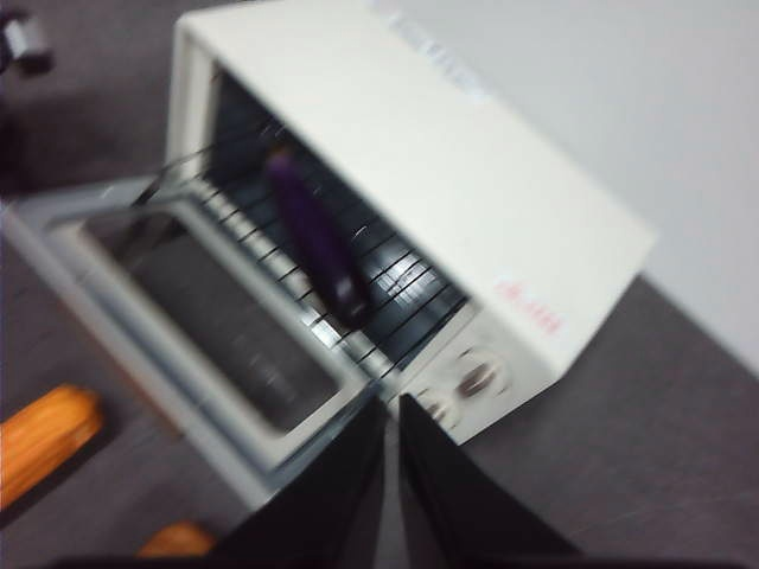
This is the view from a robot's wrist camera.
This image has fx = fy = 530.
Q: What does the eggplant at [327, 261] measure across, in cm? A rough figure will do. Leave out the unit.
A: 4
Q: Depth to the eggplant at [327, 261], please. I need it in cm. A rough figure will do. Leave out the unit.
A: 44
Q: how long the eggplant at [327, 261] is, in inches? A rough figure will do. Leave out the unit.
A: 7
